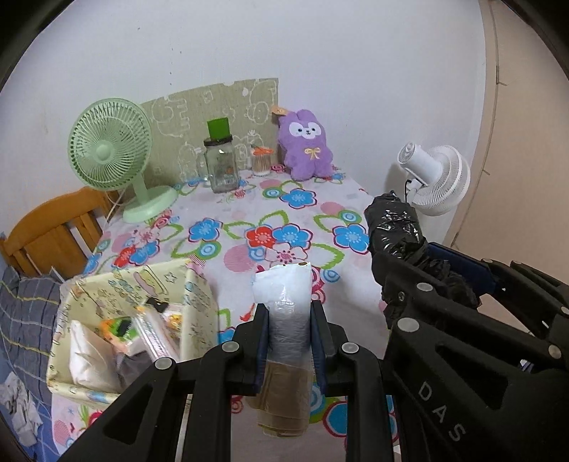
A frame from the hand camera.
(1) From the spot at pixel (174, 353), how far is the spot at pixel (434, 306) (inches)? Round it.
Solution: My estimate is 8in.
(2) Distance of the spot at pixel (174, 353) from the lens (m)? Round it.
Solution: I'd say 0.17m.
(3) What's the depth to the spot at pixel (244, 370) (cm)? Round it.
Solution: Roughly 7cm from the viewpoint.
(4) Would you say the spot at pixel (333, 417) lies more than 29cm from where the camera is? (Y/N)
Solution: N
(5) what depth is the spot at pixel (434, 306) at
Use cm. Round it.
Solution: It's 6cm away.
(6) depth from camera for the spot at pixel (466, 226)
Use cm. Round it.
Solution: Somewhere near 94cm.
